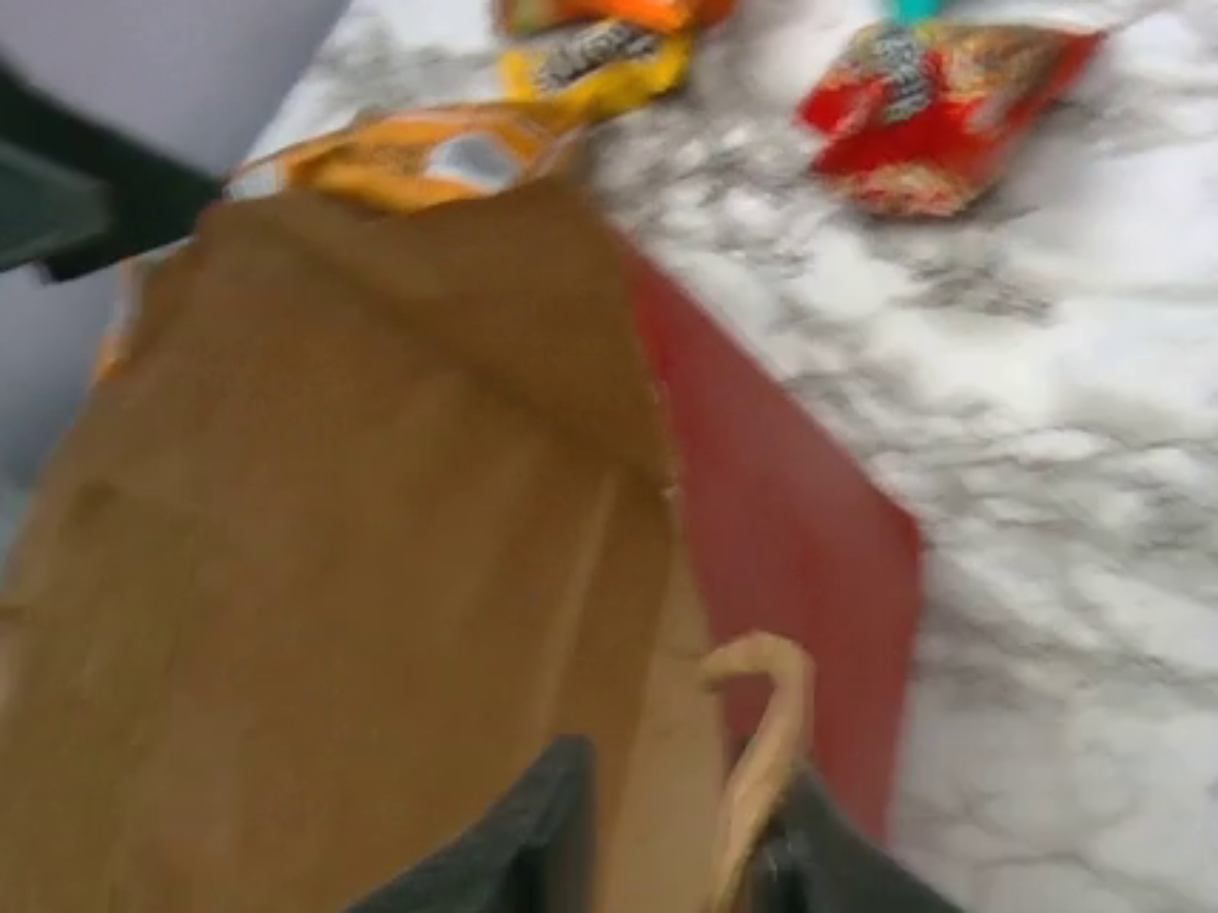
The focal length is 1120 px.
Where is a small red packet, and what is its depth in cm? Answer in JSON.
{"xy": [923, 109], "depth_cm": 45.9}
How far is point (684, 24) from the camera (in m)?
0.548
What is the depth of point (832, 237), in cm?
52.2
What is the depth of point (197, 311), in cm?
28.4
